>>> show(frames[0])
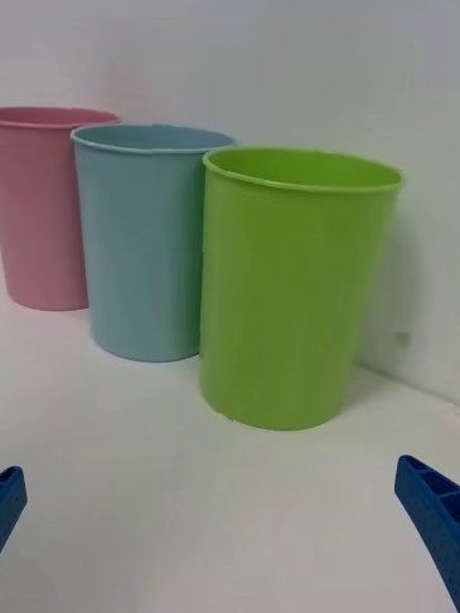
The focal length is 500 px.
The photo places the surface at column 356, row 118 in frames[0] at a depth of four hundred seventy-eight millimetres.
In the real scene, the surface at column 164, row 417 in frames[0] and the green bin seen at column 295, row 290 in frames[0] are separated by one hundred seventy-two millimetres, point to point.
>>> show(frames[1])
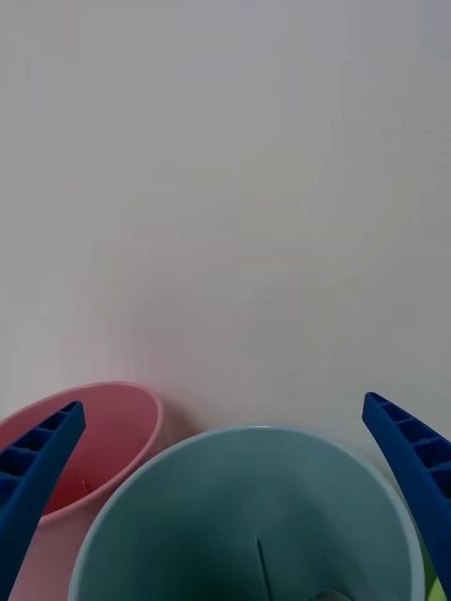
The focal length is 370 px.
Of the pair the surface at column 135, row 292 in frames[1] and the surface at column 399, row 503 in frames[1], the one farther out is the surface at column 135, row 292 in frames[1].
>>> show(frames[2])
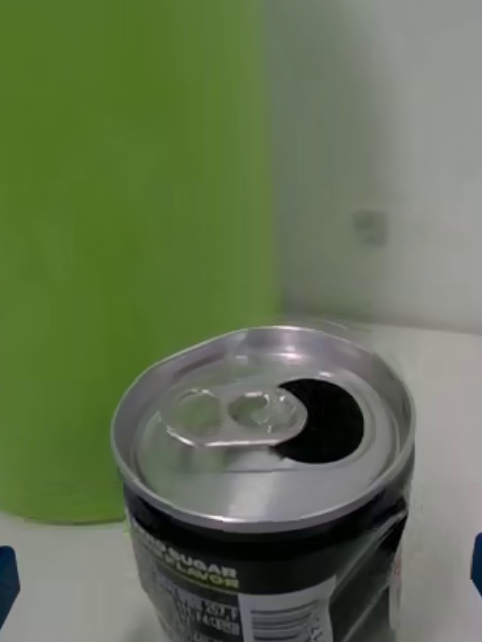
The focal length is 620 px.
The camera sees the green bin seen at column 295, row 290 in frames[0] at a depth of three hundred eighty-six millimetres.
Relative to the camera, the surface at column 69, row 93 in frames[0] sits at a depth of six hundred eighty millimetres.
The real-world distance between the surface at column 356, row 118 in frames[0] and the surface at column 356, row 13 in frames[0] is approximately eighty-six millimetres.
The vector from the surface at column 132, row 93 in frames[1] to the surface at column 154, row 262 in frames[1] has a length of one hundred nineteen millimetres.
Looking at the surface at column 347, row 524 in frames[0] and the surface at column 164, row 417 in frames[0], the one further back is the surface at column 164, row 417 in frames[0].
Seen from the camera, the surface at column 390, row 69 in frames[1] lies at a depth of one hundred sixty-six millimetres.
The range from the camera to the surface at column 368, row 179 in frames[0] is four hundred fifty millimetres.
